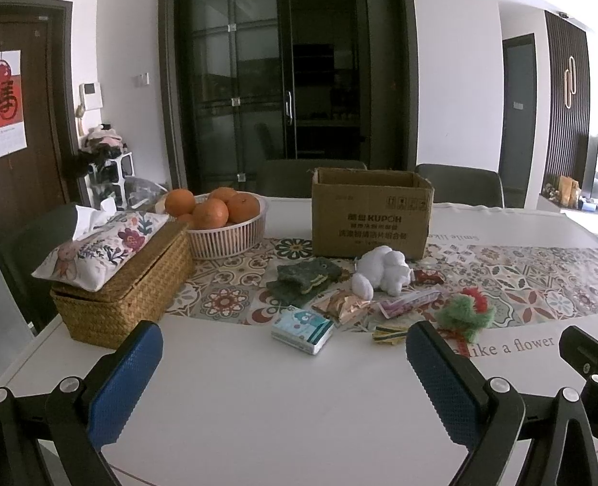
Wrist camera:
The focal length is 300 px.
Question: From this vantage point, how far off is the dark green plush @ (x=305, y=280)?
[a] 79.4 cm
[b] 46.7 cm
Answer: b

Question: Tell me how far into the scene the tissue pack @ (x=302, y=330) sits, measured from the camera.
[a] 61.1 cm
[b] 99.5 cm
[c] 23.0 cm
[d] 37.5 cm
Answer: d

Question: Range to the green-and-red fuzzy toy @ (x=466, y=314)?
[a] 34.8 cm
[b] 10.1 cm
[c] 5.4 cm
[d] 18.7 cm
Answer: a

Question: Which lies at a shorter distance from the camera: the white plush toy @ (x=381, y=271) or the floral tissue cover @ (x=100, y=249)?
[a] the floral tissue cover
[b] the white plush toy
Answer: a

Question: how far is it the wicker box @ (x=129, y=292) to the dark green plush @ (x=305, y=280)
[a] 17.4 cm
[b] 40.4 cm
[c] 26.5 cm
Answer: c

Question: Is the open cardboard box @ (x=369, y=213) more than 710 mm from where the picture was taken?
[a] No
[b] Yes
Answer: a

